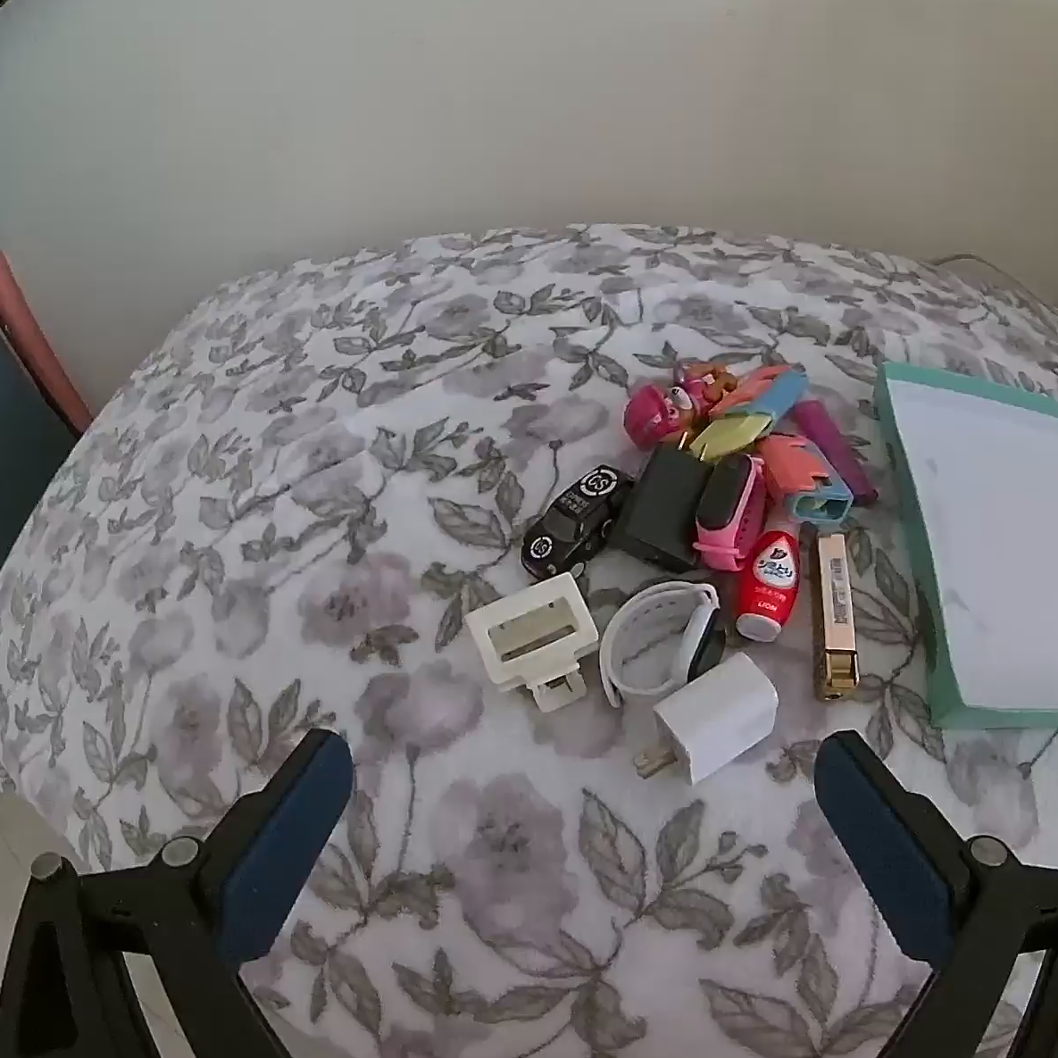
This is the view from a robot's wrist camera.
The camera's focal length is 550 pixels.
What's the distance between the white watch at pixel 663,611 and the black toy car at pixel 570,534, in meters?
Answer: 0.059
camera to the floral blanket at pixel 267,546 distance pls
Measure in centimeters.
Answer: 31.6
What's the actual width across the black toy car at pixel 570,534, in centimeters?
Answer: 3.4
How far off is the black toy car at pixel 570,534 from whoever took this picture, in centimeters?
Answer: 26.8
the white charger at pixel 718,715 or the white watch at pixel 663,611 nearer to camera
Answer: white charger
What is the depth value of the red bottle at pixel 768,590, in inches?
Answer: 9.5
